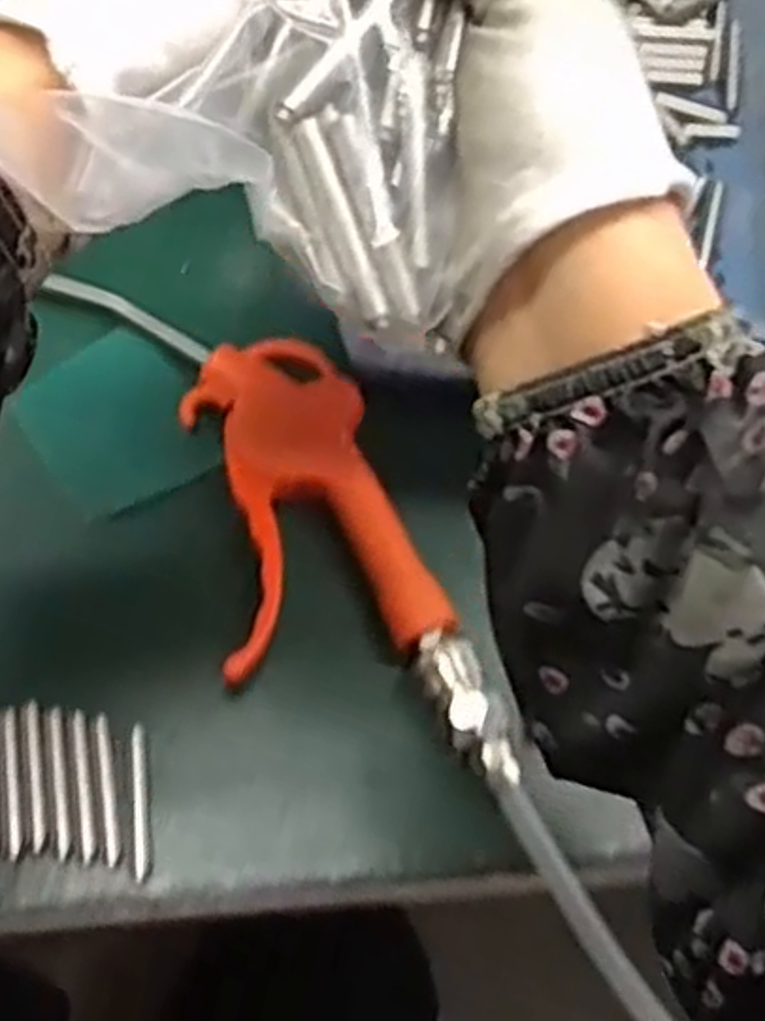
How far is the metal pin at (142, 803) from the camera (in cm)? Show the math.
Edge pixels: (139, 726), (142, 882)
Real size ≈ 5.2 cm
Size in the image = √((142 - 139)² + (882 - 726)²) = 156 px
Focal length ≈ 1210 px
Depth = focal length · real size / size in the image = 1210 · 5.2 / 156 = 40.3 cm
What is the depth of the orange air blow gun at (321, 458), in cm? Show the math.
Edge pixels: (289, 338), (493, 788)
Real size ≈ 17.9 cm
Size in the image = √((493 - 289)² + (788 - 338)²) = 494 px
Depth = focal length · real size / size in the image = 1210 · 17.9 / 494 = 43.8 cm
